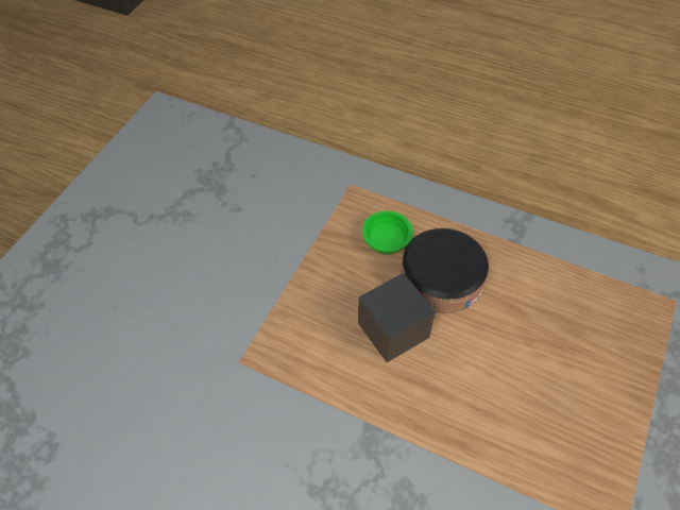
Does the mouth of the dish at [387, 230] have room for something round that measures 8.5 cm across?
no
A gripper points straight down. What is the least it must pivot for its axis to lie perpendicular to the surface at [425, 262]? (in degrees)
0
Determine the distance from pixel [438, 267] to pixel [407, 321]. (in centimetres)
7.9
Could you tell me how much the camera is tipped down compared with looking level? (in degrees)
55
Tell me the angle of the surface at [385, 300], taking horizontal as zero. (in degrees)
0
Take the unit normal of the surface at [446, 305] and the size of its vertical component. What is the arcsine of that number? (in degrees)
0
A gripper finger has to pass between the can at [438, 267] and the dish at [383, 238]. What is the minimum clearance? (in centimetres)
0.5
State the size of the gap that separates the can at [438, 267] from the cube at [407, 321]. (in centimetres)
0.8
